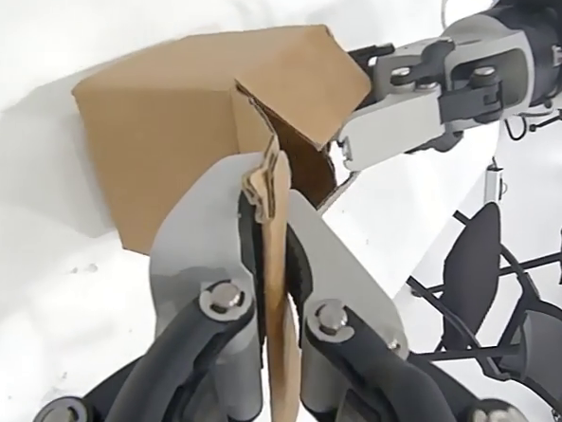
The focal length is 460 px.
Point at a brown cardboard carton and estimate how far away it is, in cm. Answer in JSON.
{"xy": [166, 110], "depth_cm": 16.8}
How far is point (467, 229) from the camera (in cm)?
144.8
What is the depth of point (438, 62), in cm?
20.2
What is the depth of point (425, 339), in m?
2.234
